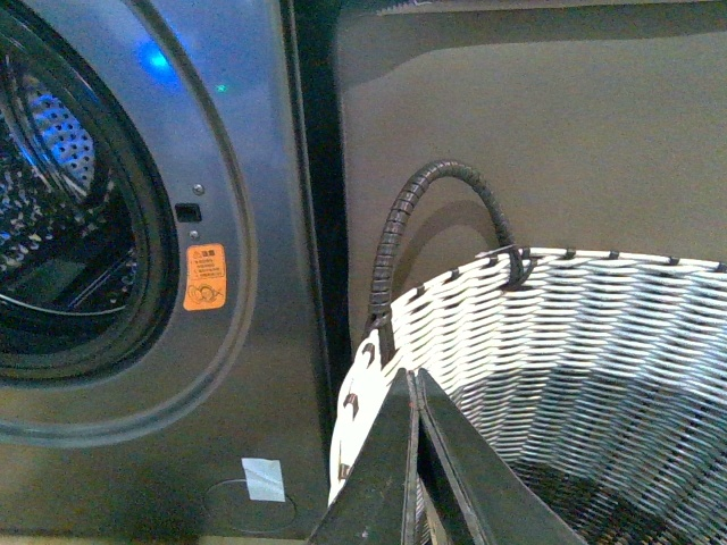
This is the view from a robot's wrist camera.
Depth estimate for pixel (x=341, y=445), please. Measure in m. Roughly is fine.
0.20
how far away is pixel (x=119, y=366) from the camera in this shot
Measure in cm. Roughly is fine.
43
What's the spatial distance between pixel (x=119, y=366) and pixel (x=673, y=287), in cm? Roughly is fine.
49
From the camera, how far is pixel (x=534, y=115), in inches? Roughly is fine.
12
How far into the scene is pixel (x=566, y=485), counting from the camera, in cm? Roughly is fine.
47
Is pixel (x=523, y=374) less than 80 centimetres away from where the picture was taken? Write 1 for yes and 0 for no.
1
